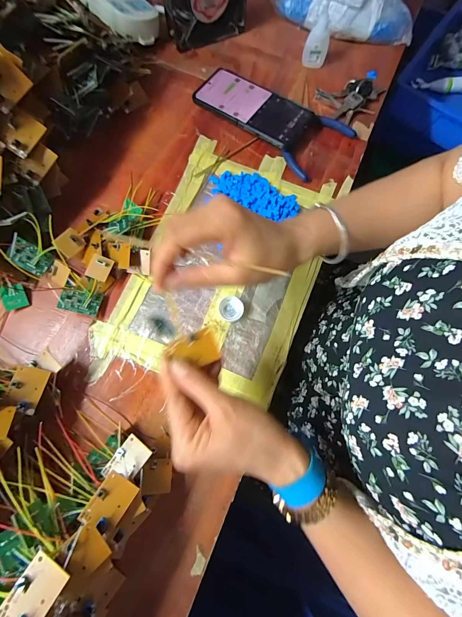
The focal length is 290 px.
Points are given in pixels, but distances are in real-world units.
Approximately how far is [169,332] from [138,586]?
0.259m

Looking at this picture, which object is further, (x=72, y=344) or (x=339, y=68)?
(x=339, y=68)

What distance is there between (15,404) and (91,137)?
372 mm

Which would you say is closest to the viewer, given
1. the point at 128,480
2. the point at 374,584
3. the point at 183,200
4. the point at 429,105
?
the point at 374,584

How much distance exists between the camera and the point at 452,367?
180 mm

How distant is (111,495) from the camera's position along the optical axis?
0.262 metres

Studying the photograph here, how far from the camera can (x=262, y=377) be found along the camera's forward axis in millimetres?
347

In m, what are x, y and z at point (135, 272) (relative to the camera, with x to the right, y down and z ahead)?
(-0.122, -0.046, 0.377)

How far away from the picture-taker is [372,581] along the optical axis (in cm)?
22.2

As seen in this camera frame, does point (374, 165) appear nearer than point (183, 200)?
No

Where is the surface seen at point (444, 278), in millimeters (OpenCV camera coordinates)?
(145, -20, 199)

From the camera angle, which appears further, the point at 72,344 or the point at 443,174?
the point at 72,344

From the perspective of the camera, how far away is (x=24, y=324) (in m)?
0.366

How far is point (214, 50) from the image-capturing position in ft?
1.640

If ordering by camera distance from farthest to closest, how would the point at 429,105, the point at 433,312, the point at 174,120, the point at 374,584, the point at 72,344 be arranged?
the point at 429,105 → the point at 174,120 → the point at 72,344 → the point at 374,584 → the point at 433,312

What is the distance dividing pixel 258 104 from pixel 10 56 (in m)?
0.305

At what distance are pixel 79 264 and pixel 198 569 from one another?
37.1 centimetres

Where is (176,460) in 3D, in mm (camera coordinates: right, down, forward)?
(-40, 111, 216)

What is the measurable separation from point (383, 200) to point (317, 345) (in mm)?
175

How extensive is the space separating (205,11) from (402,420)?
2.024 ft

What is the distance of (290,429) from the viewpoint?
1.229ft

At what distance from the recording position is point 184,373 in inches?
9.44

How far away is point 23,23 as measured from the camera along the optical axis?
0.367 m
